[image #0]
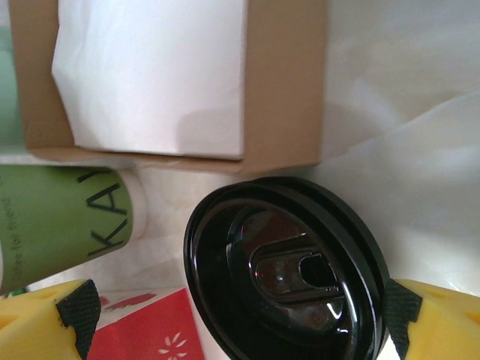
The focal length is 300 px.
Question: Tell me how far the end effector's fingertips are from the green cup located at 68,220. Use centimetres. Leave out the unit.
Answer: 13.4

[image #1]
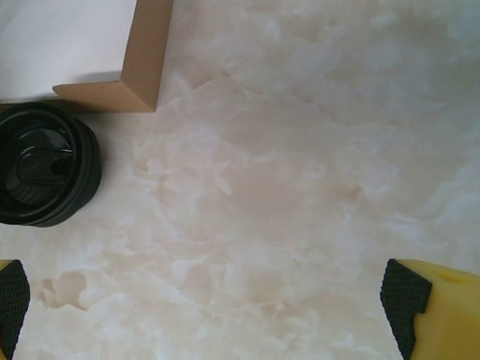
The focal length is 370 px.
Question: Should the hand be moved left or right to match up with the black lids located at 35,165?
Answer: left

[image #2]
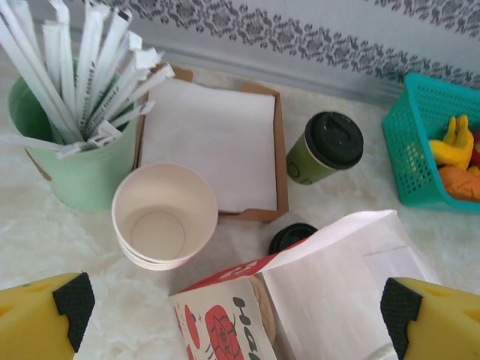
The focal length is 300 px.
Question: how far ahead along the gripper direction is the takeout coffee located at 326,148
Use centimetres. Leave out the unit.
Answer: 29.7

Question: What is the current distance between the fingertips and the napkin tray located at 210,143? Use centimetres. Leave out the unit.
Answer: 35.7

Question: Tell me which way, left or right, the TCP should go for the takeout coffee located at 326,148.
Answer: right

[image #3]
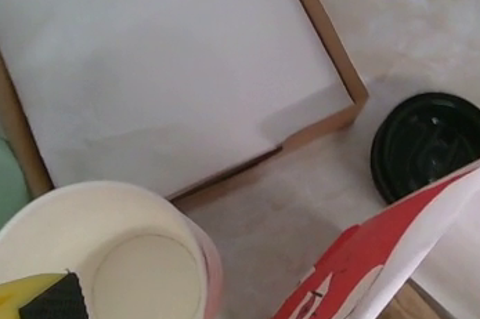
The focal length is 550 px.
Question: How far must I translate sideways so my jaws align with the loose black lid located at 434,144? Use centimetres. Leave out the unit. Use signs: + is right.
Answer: +7.9

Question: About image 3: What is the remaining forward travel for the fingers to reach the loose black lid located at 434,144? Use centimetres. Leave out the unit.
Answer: 26.1

